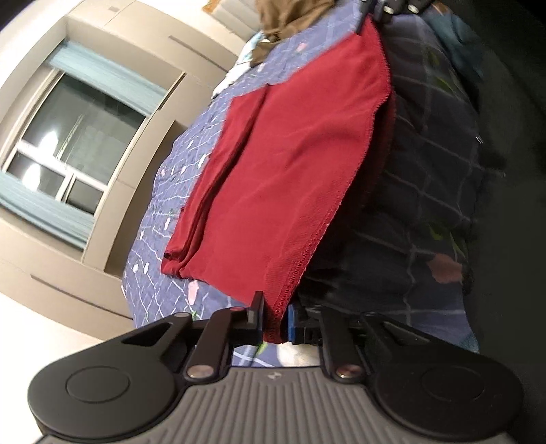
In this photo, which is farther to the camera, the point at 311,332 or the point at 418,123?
the point at 418,123

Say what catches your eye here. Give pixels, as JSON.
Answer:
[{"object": "bed", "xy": [177, 192]}]

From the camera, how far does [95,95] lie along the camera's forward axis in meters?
2.023

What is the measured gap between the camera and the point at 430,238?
0.718 feet

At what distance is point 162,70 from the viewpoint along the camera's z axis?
1.873 metres

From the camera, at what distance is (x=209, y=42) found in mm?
1936

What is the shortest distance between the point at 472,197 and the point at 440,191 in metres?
0.066

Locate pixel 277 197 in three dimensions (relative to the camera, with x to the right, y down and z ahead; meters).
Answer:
(0.002, -0.042, 0.265)

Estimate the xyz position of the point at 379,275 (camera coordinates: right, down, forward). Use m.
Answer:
(0.082, 0.030, 0.188)

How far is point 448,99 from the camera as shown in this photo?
198 mm

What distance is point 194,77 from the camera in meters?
1.916

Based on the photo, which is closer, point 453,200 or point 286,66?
point 453,200

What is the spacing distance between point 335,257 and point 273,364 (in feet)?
0.314

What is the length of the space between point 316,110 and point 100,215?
1904 millimetres

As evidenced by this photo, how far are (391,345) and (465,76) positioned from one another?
0.312 metres

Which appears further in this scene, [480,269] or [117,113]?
[117,113]

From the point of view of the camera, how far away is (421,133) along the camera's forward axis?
0.213 meters

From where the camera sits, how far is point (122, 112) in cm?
225.1
